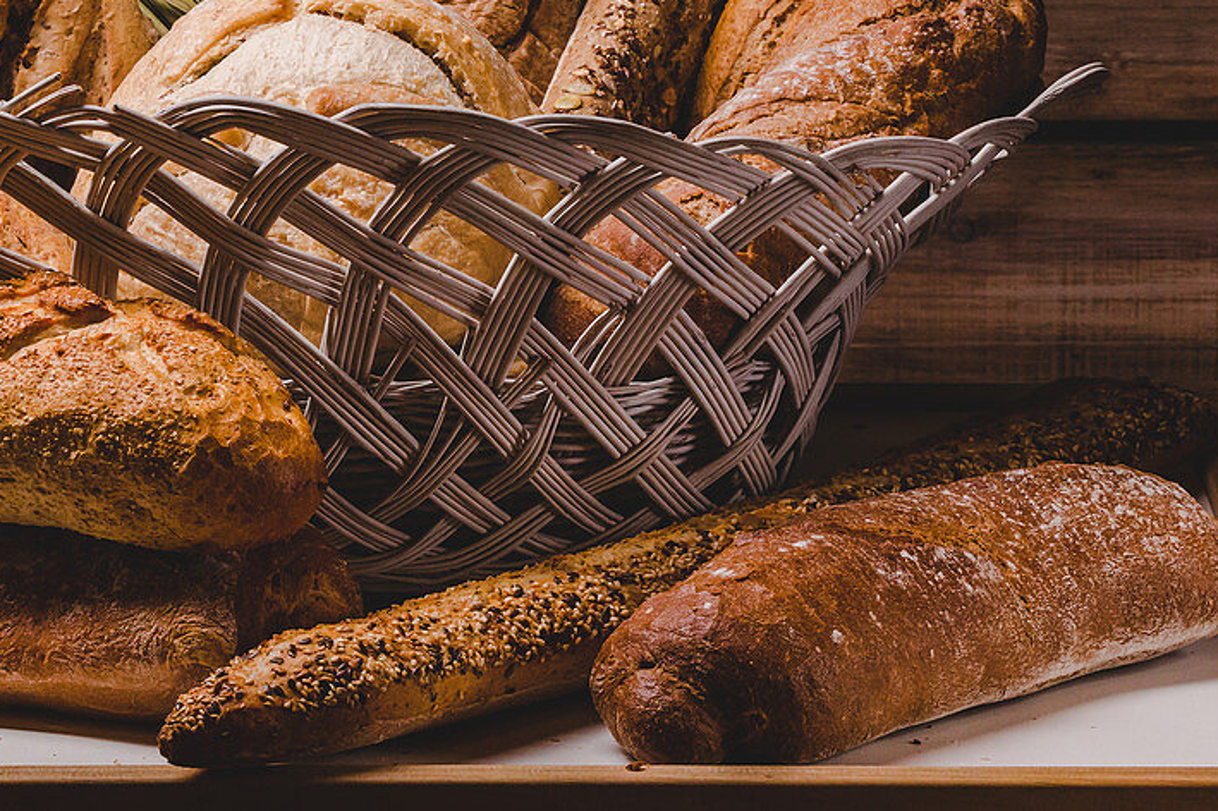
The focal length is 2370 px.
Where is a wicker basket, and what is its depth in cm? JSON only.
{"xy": [383, 371], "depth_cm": 82.0}
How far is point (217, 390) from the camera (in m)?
0.755
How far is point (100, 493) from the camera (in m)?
0.760
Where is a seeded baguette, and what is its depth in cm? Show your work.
Position in the image: (607, 586)
Endpoints: (160, 746), (1196, 397)
Span in the image = √((1196 − 160)² + (746 − 397)²) = 1093 px
True span ≈ 37.0 cm
Depth = focal length × true span / span in the image = 2370 × 37.0 / 1093 = 80.2 cm
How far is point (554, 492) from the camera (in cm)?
85.1
